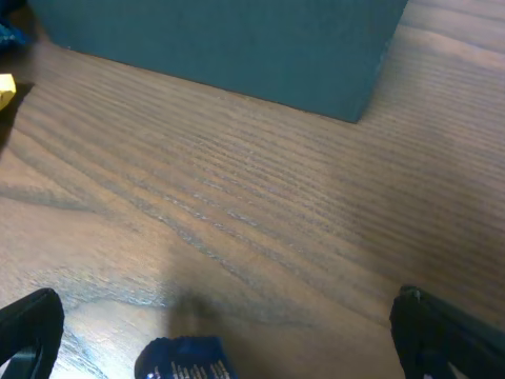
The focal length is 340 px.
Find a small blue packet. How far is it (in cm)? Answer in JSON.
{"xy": [190, 361], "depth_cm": 11.7}
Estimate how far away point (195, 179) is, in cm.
17.5
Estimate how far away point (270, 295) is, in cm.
14.6
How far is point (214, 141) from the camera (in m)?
0.185
